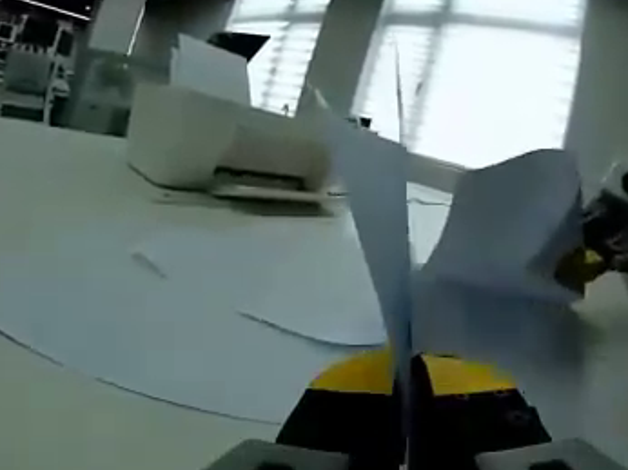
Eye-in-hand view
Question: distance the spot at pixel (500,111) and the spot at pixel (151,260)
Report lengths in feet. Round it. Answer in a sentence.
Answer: The estimated distance from the spot at pixel (151,260) to the spot at pixel (500,111) is 9 feet.

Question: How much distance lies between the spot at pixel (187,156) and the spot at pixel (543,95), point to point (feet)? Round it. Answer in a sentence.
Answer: The distance of the spot at pixel (187,156) from the spot at pixel (543,95) is about 8 feet.

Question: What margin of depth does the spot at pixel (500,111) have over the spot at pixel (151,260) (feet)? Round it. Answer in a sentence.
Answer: From the viewpoint, the spot at pixel (500,111) is farther than the spot at pixel (151,260) by approximately 7 feet.

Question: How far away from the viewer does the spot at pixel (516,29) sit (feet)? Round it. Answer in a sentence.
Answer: By my estimate, the spot at pixel (516,29) is 7 feet from the camera.

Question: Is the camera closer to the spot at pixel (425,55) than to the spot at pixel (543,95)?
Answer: No.

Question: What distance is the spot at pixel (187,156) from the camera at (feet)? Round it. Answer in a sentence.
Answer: The spot at pixel (187,156) has a depth from the camera of 2 feet.

